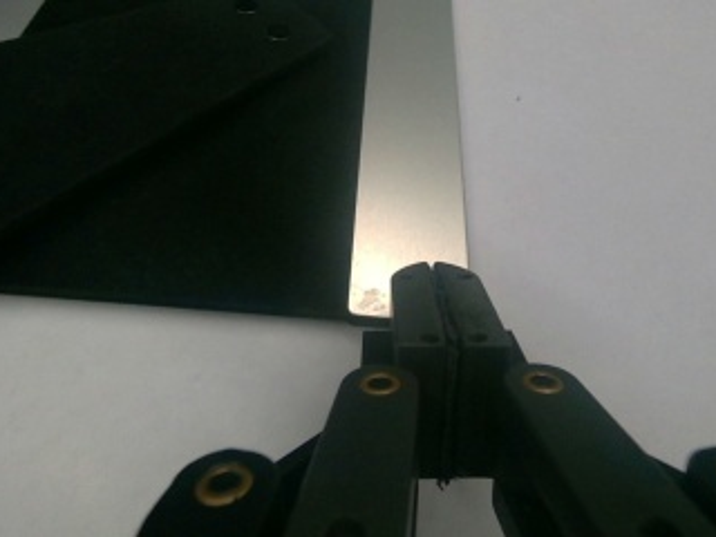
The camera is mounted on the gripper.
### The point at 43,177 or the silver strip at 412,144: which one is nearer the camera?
The point at 43,177

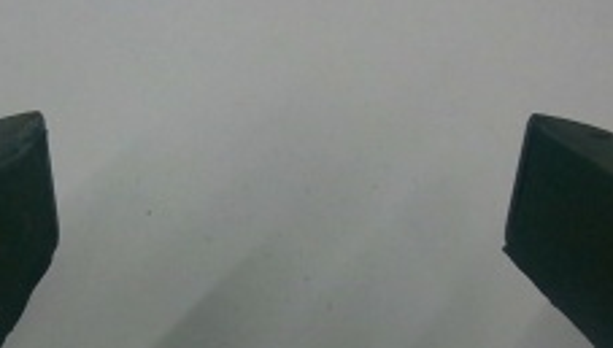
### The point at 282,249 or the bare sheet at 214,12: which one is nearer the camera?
The point at 282,249

